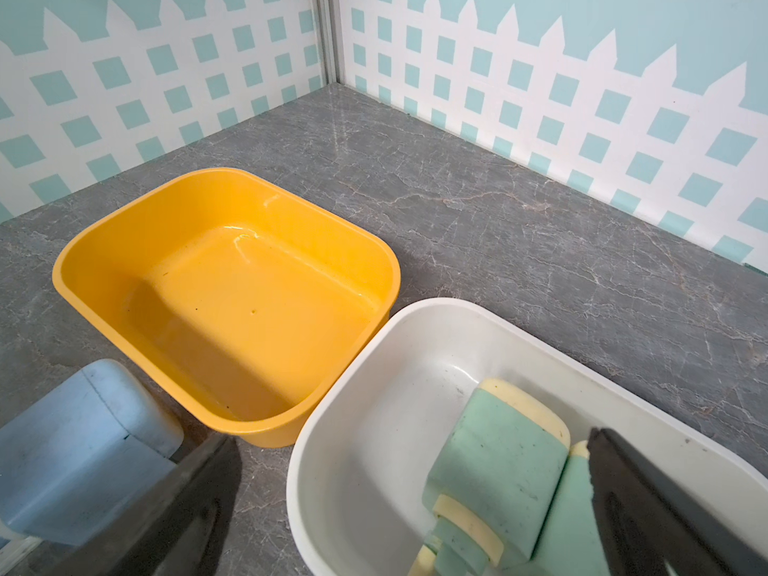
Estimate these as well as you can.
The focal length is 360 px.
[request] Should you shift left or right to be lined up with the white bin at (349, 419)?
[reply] left
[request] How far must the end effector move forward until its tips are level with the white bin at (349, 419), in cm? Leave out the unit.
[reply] 10.1
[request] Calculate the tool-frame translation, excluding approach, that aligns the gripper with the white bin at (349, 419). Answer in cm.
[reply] 4.1 to the left, then 10.2 down
